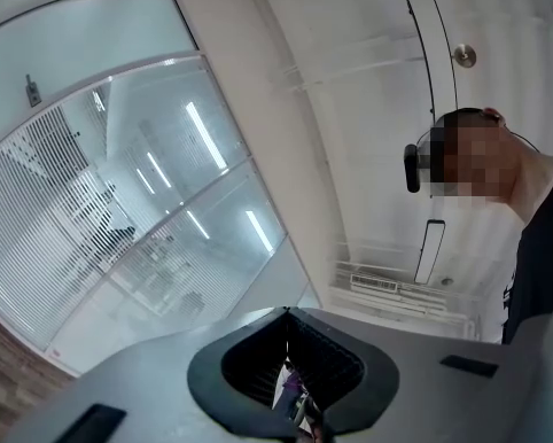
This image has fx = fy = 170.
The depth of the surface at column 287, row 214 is 2175 mm.
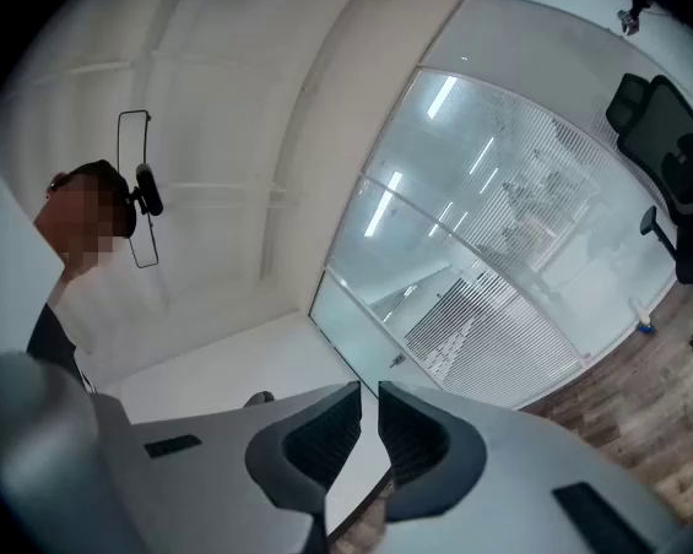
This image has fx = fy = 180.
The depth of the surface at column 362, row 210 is 1629 mm.
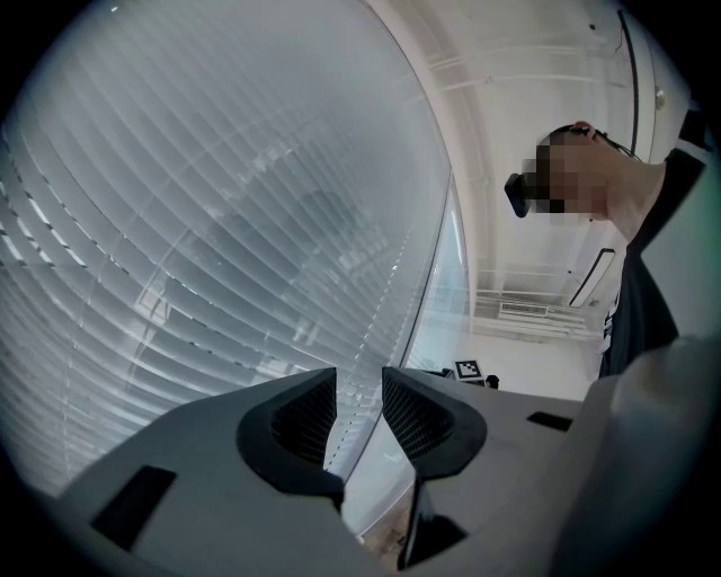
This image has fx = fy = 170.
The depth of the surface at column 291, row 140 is 173 mm.
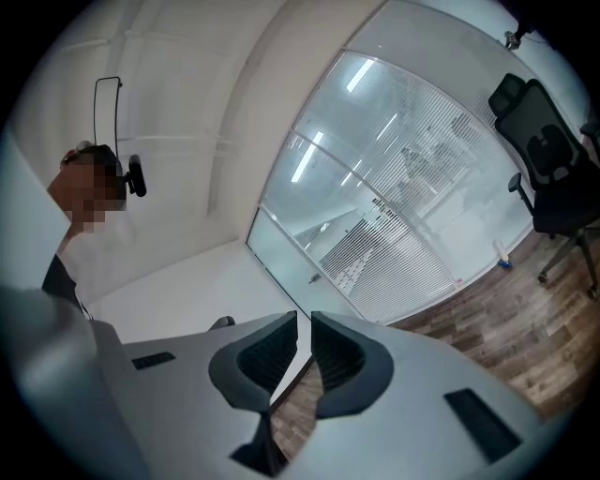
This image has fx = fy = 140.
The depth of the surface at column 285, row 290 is 2260 mm.
